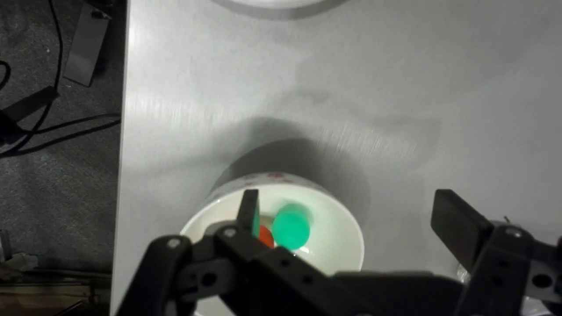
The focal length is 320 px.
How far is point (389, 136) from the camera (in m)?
0.340
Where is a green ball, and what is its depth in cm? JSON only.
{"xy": [291, 226], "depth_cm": 33.0}
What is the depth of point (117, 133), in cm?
112.1
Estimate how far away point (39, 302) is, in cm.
126.9
